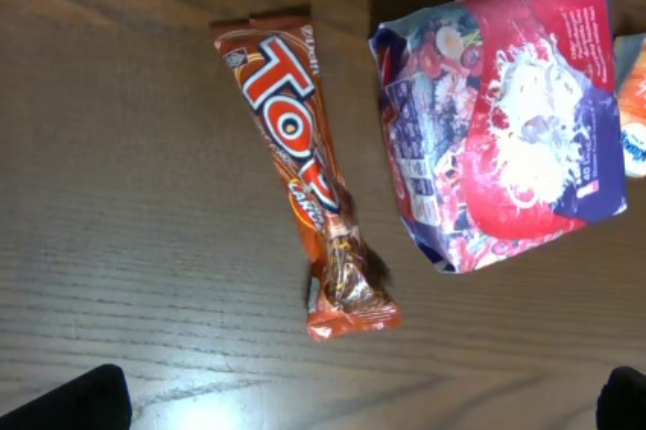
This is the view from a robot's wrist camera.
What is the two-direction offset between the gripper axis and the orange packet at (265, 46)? Left: 4.6 cm, then up: 4.3 cm.
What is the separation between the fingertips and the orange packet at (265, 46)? About 18.7 cm.
